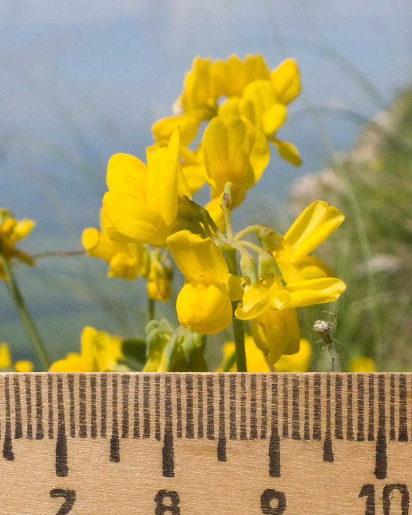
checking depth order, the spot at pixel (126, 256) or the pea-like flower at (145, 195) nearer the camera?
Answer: The pea-like flower at (145, 195).
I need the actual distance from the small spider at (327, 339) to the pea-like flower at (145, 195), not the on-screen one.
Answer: 0.9 in.
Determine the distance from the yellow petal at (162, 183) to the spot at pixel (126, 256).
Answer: 1.1 in.
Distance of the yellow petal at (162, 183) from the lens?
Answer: 2.7 in.
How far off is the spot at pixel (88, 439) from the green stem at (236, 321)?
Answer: 0.7 in.
